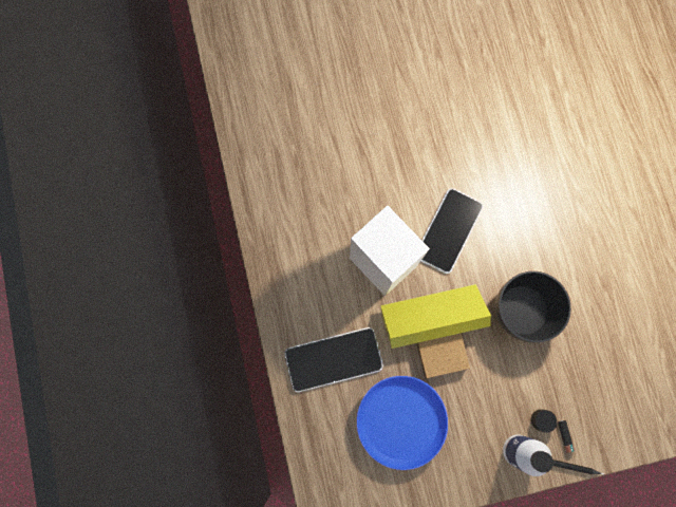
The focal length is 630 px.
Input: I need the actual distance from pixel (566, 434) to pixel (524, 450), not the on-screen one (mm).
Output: Roughly 127 mm.
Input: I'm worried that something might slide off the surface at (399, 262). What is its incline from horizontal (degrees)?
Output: Roughly 0 deg.
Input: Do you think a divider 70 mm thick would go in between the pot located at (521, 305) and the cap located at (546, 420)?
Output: Yes.
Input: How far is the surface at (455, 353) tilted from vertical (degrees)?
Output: Roughly 90 deg.
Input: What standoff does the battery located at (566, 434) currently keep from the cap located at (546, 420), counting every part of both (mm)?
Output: Roughly 7 mm.
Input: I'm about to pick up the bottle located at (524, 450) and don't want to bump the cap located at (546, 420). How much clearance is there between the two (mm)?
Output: Roughly 20 mm.
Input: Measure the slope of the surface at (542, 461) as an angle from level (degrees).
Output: Roughly 0 deg.
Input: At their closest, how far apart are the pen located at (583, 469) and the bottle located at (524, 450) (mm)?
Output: Roughly 17 mm.
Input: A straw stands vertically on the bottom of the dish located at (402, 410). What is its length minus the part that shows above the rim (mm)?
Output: Roughly 18 mm.
